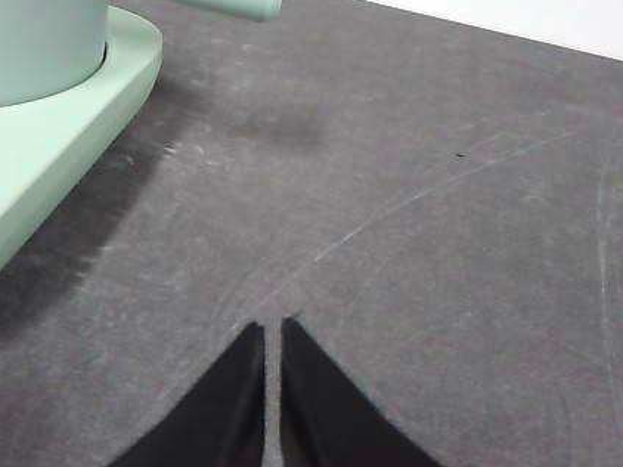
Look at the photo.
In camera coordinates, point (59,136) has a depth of 27.4 cm.
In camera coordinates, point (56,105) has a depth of 29.1 cm.
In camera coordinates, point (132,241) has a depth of 31.7 cm.
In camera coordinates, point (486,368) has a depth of 30.6 cm.
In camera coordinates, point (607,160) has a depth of 50.3 cm.
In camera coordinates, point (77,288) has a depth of 28.6 cm.
